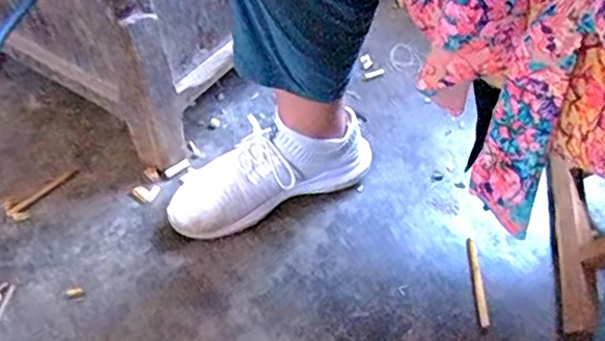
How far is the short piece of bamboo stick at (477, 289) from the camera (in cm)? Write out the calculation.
Opposite edges: (471, 238), (485, 330)
Real span: about 10.8 cm
Apparent span = sqrt((485 - 471)^2 + (330 - 238)^2) = 93 px
Focal length: about 610 px
Distance from the camera = focal length * real span / apparent span = 610 * 10.8 / 93 = 70.8 cm
